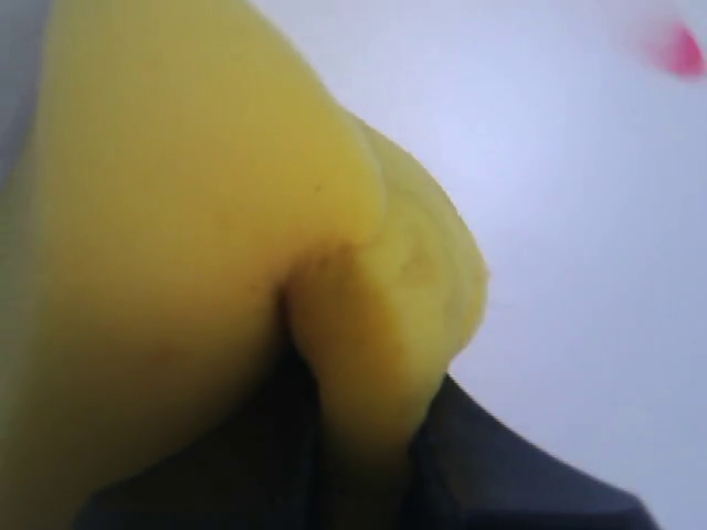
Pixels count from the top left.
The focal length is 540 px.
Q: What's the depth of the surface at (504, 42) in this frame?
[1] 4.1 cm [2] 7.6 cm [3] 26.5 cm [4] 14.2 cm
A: [4]
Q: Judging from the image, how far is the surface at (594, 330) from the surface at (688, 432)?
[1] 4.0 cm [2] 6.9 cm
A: [2]
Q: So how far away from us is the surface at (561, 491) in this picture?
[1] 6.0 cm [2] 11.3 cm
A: [1]
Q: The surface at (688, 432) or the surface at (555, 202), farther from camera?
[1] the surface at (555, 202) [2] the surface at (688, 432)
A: [2]
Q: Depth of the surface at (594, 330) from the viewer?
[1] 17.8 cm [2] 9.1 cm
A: [1]
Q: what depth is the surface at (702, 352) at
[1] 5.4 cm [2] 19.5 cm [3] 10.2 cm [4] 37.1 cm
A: [2]
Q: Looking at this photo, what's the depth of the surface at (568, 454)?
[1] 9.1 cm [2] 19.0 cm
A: [2]
